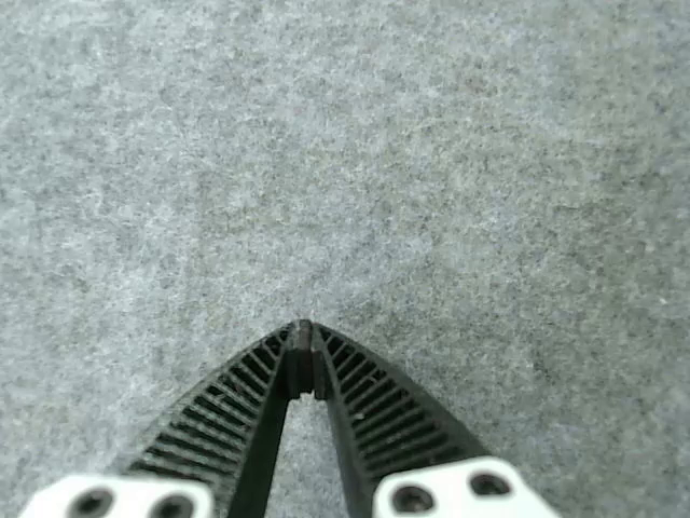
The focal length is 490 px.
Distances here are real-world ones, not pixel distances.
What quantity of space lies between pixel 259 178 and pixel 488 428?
96 millimetres

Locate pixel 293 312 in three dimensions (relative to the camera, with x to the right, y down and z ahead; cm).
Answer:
(-1.4, 1.5, 14.0)

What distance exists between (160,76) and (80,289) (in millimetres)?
70

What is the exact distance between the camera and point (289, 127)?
0.478 ft

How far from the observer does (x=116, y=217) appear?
5.90 inches

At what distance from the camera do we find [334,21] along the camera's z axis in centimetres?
14.7

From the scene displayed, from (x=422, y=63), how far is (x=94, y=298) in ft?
0.394

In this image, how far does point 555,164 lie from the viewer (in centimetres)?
13.5

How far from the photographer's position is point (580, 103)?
0.136 metres

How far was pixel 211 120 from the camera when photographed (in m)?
0.149

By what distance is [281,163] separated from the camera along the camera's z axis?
0.476ft

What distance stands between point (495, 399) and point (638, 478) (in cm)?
4.0

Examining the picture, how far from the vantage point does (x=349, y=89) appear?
0.474 ft

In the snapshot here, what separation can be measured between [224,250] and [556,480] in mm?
110

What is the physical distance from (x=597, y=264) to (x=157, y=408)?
0.423ft

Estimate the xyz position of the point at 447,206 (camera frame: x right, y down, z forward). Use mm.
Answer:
(30, -15, 138)

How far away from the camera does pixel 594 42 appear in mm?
137

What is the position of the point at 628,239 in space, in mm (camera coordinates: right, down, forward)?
(76, -6, 131)
